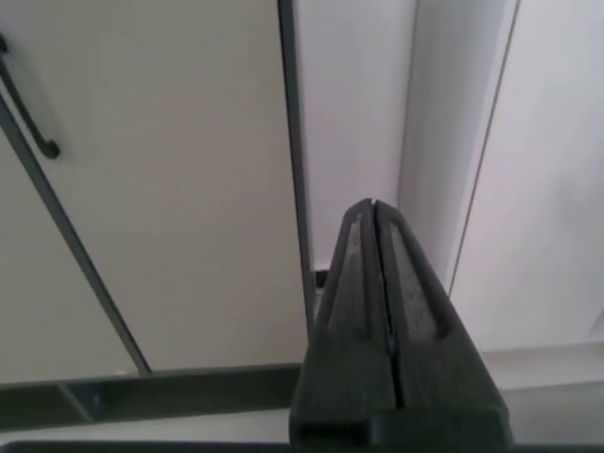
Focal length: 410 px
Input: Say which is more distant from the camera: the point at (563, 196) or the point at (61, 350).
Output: the point at (61, 350)
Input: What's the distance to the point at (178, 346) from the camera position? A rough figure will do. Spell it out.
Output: five hundred seventy-one millimetres
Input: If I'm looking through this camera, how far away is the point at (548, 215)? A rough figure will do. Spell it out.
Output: four hundred fifty-three millimetres
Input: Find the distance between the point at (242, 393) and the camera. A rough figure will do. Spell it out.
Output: six hundred fifty-one millimetres
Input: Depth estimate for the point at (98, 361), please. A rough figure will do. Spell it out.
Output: five hundred ninety millimetres
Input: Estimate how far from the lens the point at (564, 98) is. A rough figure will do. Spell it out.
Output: three hundred sixty-four millimetres
